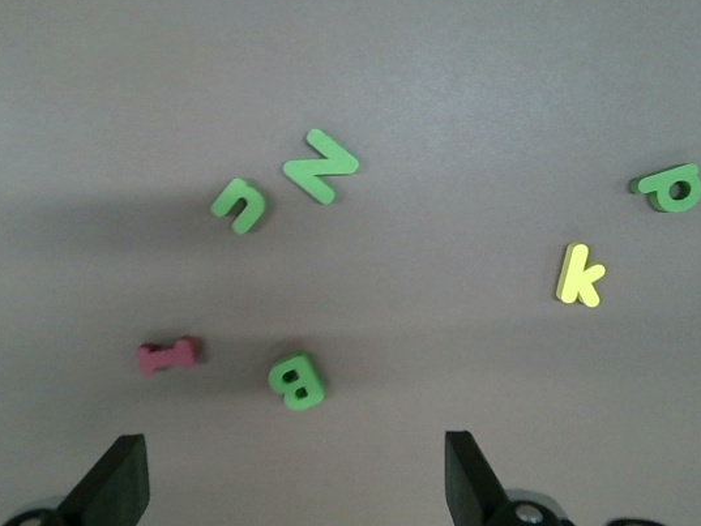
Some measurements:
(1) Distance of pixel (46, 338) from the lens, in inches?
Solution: 11.1
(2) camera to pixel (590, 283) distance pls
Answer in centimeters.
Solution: 28.1
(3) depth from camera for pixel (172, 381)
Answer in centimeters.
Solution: 29.0
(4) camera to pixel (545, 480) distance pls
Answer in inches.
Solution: 12.4
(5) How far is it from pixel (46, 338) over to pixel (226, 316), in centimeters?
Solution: 10.5
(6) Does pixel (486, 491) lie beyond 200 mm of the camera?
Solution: Nope.
